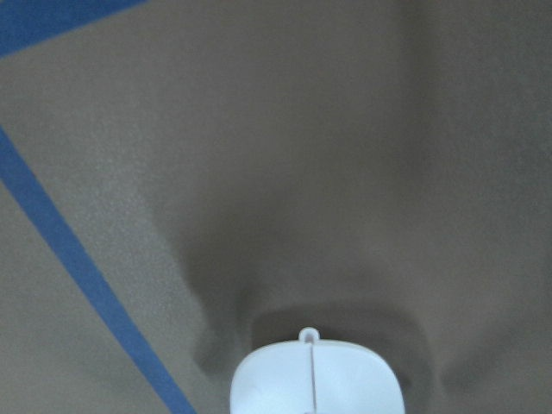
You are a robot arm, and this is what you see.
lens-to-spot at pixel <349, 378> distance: 12.2 cm
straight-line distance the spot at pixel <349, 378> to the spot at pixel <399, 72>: 8.9 cm
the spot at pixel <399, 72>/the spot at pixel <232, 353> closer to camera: The spot at pixel <399, 72>
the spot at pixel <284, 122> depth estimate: 9.8 cm
